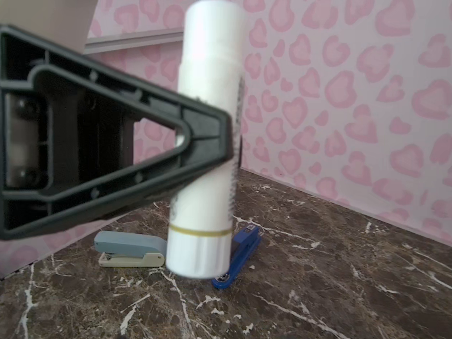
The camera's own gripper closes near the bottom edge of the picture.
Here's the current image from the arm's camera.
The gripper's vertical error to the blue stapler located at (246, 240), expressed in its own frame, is 21 cm down.
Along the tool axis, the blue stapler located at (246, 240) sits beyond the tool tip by 33 cm.
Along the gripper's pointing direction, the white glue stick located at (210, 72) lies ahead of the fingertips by 3 cm.
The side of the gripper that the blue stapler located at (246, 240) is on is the right.
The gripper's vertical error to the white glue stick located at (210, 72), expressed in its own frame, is 8 cm up.
